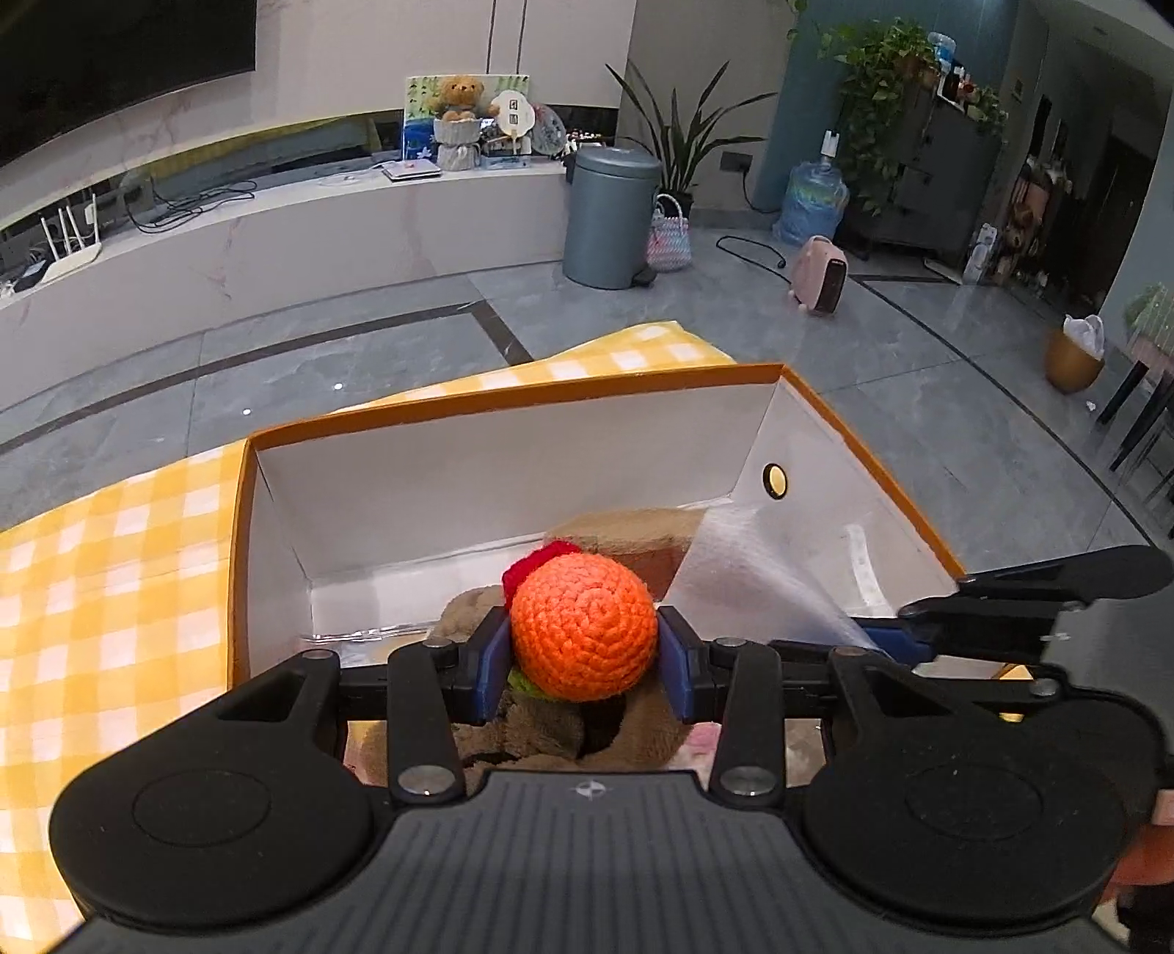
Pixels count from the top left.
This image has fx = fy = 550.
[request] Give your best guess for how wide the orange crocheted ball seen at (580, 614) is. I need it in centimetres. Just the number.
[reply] 3.4
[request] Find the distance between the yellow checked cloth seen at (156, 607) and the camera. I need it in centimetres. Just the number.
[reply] 24.9
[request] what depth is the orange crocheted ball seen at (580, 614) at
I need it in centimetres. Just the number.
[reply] 12.1
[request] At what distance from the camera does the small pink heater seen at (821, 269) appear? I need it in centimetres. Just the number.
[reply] 149.2
